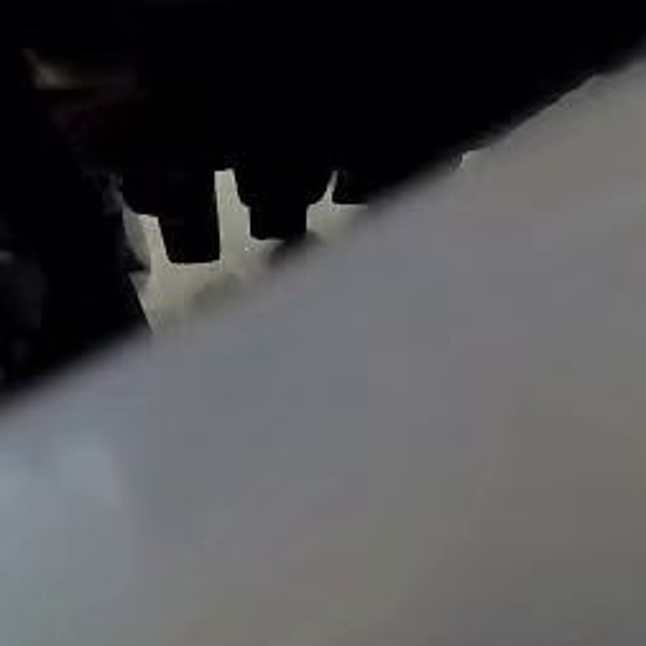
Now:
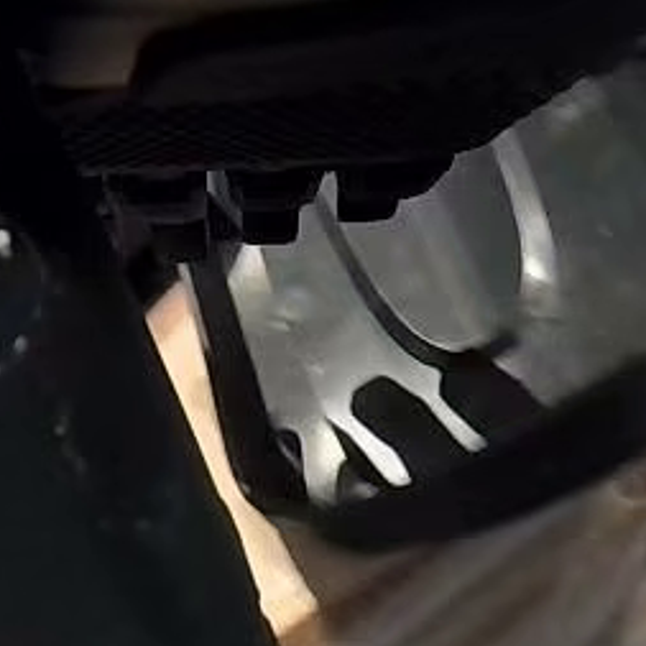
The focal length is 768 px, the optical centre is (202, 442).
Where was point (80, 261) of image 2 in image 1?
on the gripper
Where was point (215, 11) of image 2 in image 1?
on the gripper
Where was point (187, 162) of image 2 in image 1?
on the gripper
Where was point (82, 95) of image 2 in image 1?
on the gripper
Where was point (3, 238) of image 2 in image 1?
on the gripper
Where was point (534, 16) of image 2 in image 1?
on the gripper
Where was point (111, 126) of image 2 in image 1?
on the gripper
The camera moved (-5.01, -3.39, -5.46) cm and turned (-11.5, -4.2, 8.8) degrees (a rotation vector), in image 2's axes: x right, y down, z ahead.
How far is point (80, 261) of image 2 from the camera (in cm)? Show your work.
In image 1: it moves with the camera, so can't triangulate
Depth ≈ 6.1 cm
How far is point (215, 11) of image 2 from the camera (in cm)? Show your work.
In image 1: it moves with the camera, so can't triangulate
Depth ≈ 5.2 cm
